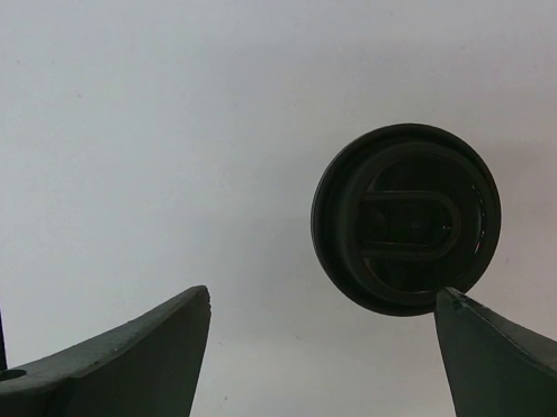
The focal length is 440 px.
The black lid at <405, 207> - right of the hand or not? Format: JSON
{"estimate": true}
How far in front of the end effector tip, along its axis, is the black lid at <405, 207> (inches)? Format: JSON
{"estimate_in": 2.1}
